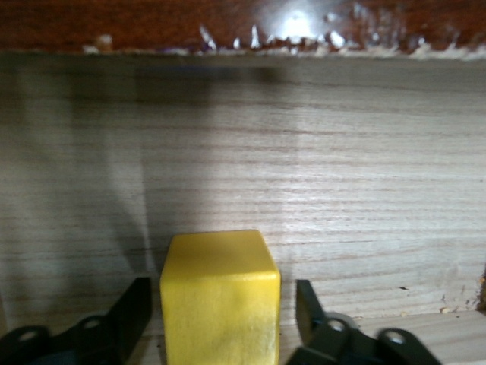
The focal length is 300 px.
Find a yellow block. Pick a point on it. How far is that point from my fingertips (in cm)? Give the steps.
Where the fingertips would meet: pixel (225, 290), depth: about 16.4 cm
Yellow block: pixel (220, 280), depth: about 11.4 cm
Forward = object depth - fingertip depth = 11.4 - 16.4 = -5.0 cm
Right of the fingertips: about 0.1 cm
Down from the fingertips: about -2.2 cm
Straight-line distance = sqrt(forward^2 + right^2 + down^2) = sqrt((-5.0)^2 + 0.1^2 + (-2.2)^2) = 5.5 cm
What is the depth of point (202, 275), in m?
0.114
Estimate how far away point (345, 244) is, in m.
0.173
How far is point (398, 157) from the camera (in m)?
0.168
